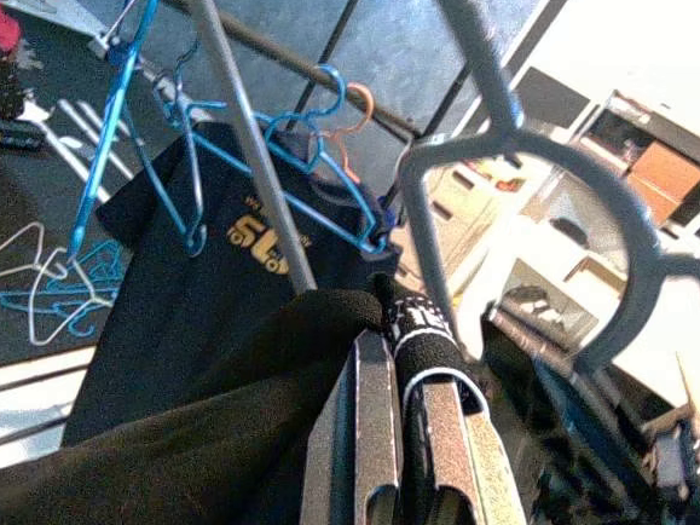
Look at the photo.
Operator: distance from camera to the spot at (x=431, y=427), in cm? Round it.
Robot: 7 cm
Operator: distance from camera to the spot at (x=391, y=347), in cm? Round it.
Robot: 9 cm
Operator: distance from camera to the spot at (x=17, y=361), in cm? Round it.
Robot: 104 cm
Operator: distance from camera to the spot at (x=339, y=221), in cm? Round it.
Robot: 67 cm
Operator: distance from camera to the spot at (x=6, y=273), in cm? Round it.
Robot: 119 cm
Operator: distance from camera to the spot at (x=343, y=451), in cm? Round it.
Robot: 7 cm
